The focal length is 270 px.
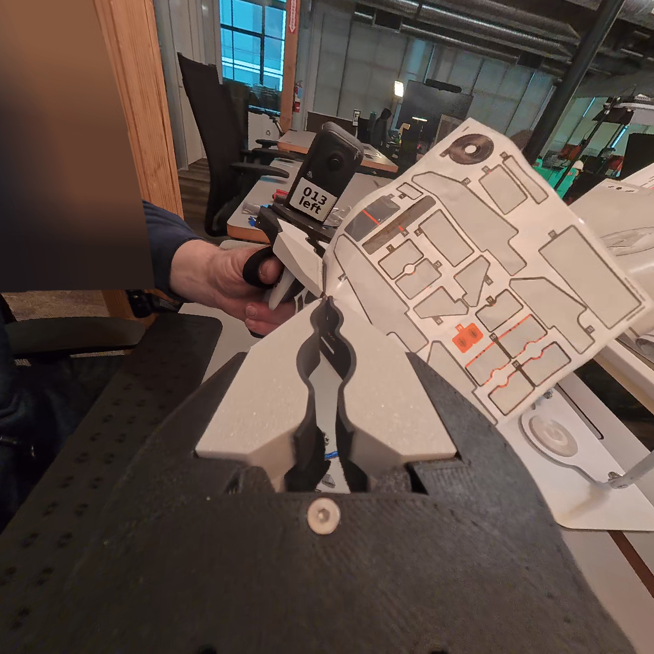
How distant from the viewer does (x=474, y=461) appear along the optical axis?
0.062 m

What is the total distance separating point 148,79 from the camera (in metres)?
0.528

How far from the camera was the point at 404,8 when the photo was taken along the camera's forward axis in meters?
4.921

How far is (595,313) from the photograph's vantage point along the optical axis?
13.7cm

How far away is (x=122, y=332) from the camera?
541 mm

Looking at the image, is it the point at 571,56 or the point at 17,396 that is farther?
the point at 571,56

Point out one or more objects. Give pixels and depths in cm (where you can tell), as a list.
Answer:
- black chair [106, 339]: 51.9 cm
- dark sticker strip [330, 341]
- white booklet [622, 227]: 37.6 cm

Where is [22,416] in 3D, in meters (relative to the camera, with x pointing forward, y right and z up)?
(0.268, -0.296, -0.088)

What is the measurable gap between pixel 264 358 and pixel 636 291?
7.49 inches

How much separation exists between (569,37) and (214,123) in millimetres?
6472

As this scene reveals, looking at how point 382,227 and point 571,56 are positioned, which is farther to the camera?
point 571,56

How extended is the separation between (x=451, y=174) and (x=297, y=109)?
215.66 inches

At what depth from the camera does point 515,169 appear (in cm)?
14.9

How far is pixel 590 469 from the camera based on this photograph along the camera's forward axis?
0.370 m

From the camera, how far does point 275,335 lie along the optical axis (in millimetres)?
103

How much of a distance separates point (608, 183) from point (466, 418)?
1.969ft

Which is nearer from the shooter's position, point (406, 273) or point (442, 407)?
point (442, 407)

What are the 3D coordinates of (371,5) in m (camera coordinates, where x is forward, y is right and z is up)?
(4.950, 0.808, 5.804)
